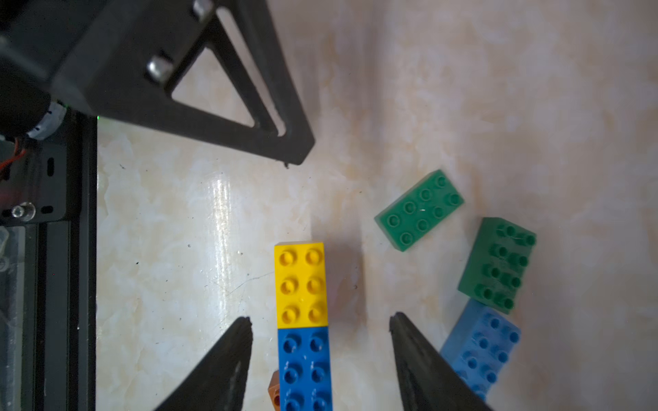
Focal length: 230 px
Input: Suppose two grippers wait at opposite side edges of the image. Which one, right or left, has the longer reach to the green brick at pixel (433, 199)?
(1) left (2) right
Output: 1
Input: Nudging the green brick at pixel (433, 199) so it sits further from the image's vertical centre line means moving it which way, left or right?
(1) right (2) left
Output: 1
